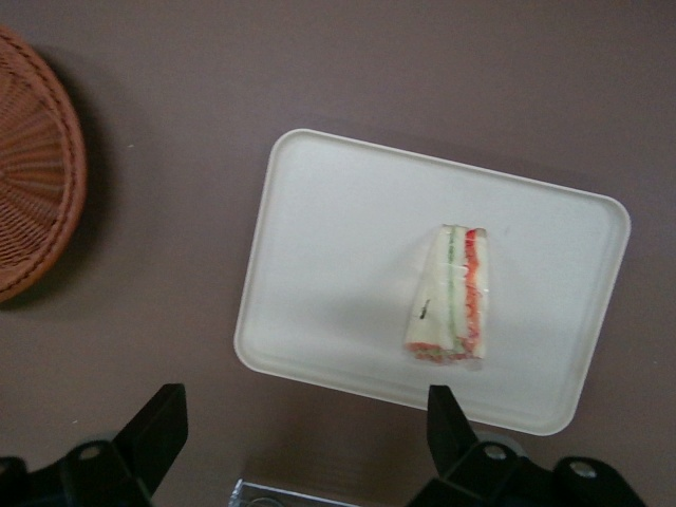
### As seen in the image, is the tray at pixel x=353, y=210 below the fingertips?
no

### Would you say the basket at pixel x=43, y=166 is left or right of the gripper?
left

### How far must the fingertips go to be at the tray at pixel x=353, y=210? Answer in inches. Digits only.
11.5

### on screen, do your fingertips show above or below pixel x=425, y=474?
above

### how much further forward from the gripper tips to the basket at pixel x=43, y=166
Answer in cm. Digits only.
29.2

